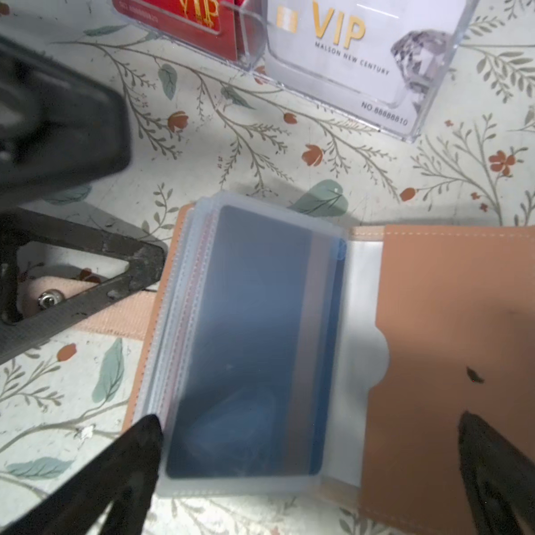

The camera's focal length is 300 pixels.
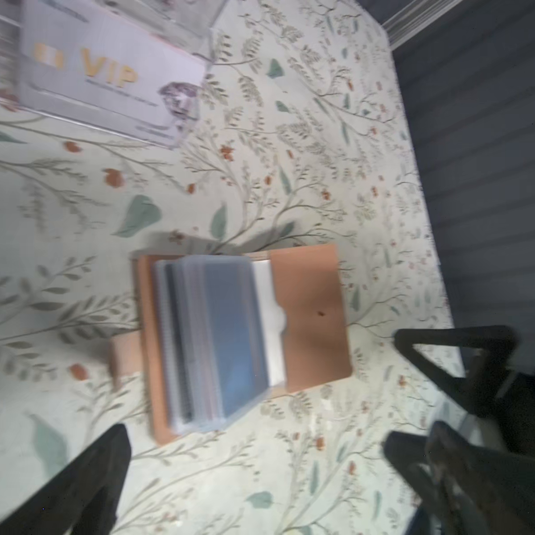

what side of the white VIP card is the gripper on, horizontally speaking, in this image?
right
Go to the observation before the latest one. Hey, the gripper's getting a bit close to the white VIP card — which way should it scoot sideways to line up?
right
